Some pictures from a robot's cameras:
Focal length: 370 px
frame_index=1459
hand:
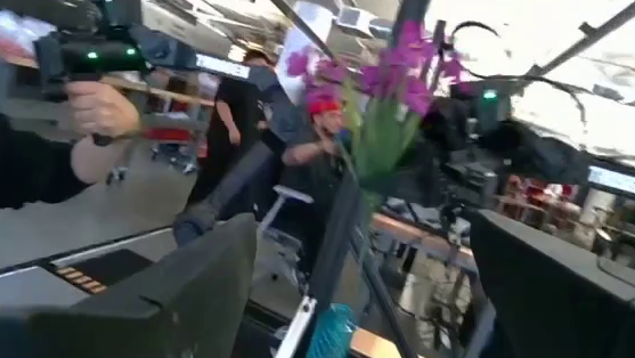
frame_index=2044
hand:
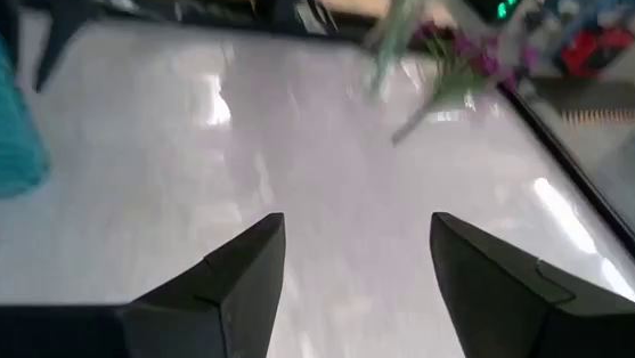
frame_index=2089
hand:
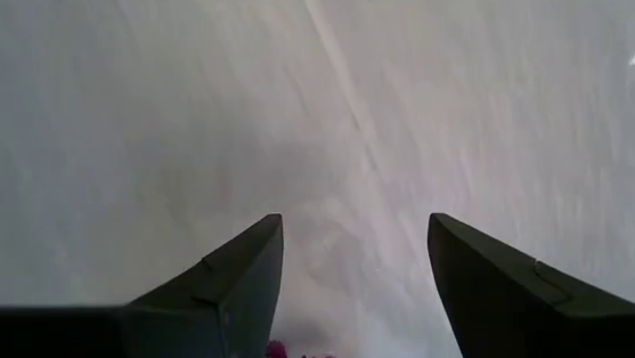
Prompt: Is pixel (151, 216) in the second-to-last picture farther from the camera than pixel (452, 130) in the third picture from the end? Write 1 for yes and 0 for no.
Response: 0

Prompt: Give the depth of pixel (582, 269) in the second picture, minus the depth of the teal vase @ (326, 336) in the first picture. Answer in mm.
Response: -105 mm.

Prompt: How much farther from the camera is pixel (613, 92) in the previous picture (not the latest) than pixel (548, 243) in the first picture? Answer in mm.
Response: 2849 mm.

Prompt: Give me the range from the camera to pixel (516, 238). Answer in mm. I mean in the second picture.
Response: Approx. 409 mm.

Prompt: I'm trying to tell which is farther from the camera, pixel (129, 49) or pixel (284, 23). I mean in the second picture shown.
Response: Pixel (284, 23).

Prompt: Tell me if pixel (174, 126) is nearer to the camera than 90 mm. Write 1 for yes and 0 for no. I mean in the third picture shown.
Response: 0

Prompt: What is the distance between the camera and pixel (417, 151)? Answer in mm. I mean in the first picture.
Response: Approx. 407 mm.

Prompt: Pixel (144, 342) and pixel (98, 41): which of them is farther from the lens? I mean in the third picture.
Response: Pixel (98, 41).

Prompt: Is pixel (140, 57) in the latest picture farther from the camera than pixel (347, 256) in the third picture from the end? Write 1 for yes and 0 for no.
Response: 0

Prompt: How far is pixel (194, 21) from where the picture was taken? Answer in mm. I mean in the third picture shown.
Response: Approx. 173 mm.

